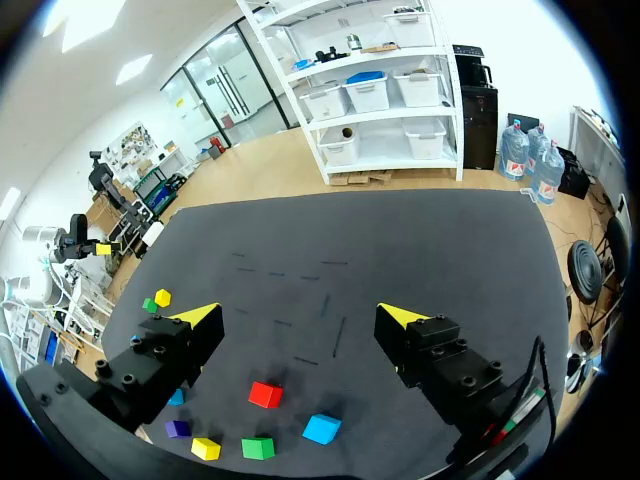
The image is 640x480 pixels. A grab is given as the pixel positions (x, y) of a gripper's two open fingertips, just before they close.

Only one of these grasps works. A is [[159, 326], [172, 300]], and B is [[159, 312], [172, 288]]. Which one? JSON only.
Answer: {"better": "B", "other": "misses"}

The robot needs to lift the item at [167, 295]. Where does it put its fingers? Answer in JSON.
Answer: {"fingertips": [[160, 310], [171, 290]]}

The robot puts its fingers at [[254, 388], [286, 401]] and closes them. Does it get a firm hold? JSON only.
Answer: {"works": true}

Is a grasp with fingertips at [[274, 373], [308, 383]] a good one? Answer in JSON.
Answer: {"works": false, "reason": "misses"}

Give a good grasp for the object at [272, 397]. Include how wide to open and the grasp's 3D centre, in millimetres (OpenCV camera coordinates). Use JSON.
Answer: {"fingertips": [[259, 409], [277, 378]], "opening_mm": 55, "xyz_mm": [-51, 216, 219]}

